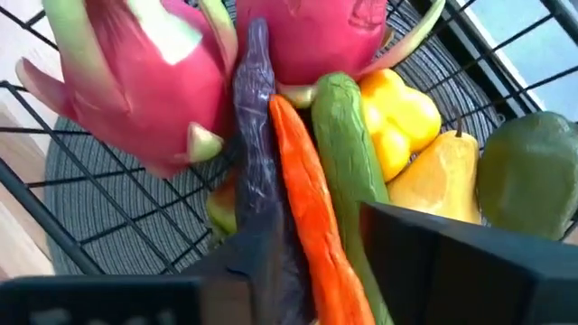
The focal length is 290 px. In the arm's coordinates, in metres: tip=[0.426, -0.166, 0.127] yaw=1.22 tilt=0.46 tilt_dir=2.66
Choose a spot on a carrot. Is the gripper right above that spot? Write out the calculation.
Carrot: pixel (307, 208)
Spot straight below the gripper: (312, 208)
Offset right in the image ≈ -0.002 m
Offset up in the image ≈ 0.000 m
Image right, in the arm's axes = (cos(yaw), sin(yaw)) = (cos(1.22), sin(1.22)) = (0.344, 0.939)
Image up, in the arm's axes = (-sin(yaw), cos(yaw)) = (-0.939, 0.344)
Move = offset right × image right + offset up × image up = -0.002 × (0.344, 0.939) + 0.000 × (-0.939, 0.344) = (-0.001, -0.002) m
New position = tip + move = (0.426, -0.166) + (-0.001, -0.002) = (0.425, -0.168) m
Length of the move = √((-0.001)² + (-0.002)²) = 0.002 m
Lined up (within 0.02 m)? 0.002 < 0.02, so yes
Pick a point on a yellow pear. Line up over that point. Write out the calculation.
Yellow pear: pixel (443, 181)
Spot straight below the gripper: (312, 208)
Offset right in the image ≈ 0.079 m
Offset up in the image ≈ 0.014 m
Image right, in the arm's axes = (cos(yaw), sin(yaw)) = (cos(1.22), sin(1.22)) = (0.344, 0.939)
Image up, in the arm's axes = (-sin(yaw), cos(yaw)) = (-0.939, 0.344)
Move = offset right × image right + offset up × image up = 0.079 × (0.344, 0.939) + 0.014 × (-0.939, 0.344) = (0.014, 0.079) m
New position = tip + move = (0.426, -0.166) + (0.014, 0.079) = (0.440, -0.087) m
Length of the move = √(0.014² + 0.079²) = 0.080 m
Lined up before moving (within 0.02 m)? 0.080 ≥ 0.02, so no
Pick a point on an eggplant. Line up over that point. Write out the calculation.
Eggplant: pixel (257, 171)
Spot straight below the gripper: (312, 208)
Offset right in the image ≈ -0.025 m
Offset up in the image ≈ 0.017 m
Image right, in the arm's axes = (cos(yaw), sin(yaw)) = (cos(1.22), sin(1.22)) = (0.344, 0.939)
Image up, in the arm's axes = (-sin(yaw), cos(yaw)) = (-0.939, 0.344)
Move = offset right × image right + offset up × image up = -0.025 × (0.344, 0.939) + 0.017 × (-0.939, 0.344) = (-0.025, -0.018) m
New position = tip + move = (0.426, -0.166) + (-0.025, -0.018) = (0.401, -0.184) m
Length of the move = √((-0.025)² + (-0.018)²) = 0.031 m
Lined up before moving (within 0.02 m)? 0.031 ≥ 0.02, so no
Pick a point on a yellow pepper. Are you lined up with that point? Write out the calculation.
Yellow pepper: pixel (396, 126)
Spot straight below the gripper: (312, 208)
Offset right in the image ≈ 0.053 m
Offset up in the image ≈ 0.046 m
Image right, in the arm's axes = (cos(yaw), sin(yaw)) = (cos(1.22), sin(1.22)) = (0.344, 0.939)
Image up, in the arm's axes = (-sin(yaw), cos(yaw)) = (-0.939, 0.344)
Move = offset right × image right + offset up × image up = 0.053 × (0.344, 0.939) + 0.046 × (-0.939, 0.344) = (-0.025, 0.066) m
New position = tip + move = (0.426, -0.166) + (-0.025, 0.066) = (0.401, -0.100) m
Length of the move = √((-0.025)² + 0.066²) = 0.071 m
Lined up (within 0.02 m)? 0.071 ≥ 0.02, so no
